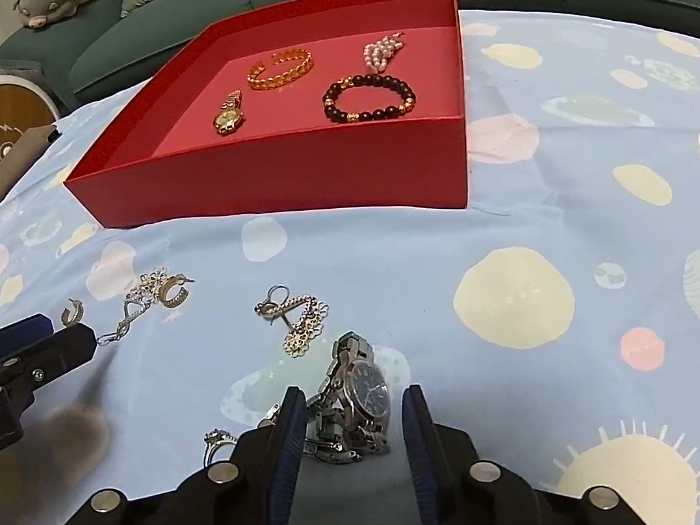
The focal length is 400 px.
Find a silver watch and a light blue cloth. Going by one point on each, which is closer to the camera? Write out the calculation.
Silver watch: pixel (349, 414), depth: about 12.0 cm
Light blue cloth: pixel (605, 241), depth: about 14.5 cm
Comparison: 12.0 < 14.5
Closer: silver watch
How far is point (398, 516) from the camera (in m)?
0.112
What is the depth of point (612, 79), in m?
0.206
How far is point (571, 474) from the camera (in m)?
0.104
